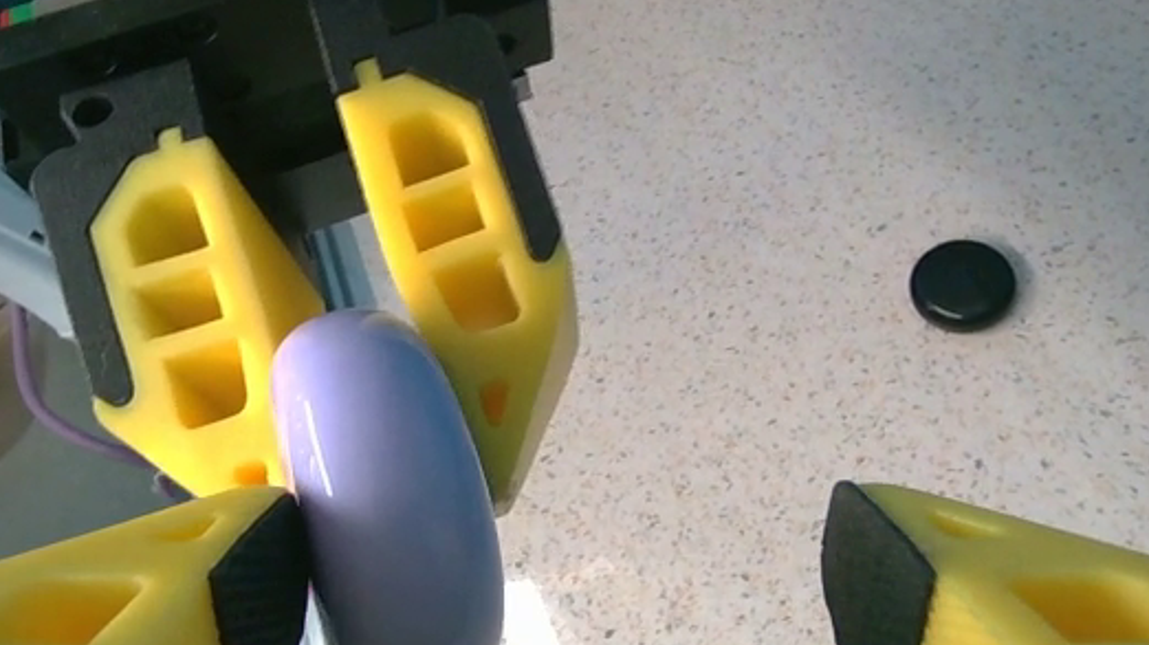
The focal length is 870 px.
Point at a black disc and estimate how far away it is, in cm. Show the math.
Pixel: (963, 280)
Opposite edges: (963, 241), (963, 331)
Size in pixels = 331 − 241 = 90 px
True size ≈ 4.7 cm
Depth = focal length × true size / size in pixels = 870 × 4.7 / 90 = 45.4 cm
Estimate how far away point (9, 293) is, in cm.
44.9
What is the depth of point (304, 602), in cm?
9.2
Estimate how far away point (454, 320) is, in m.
0.124
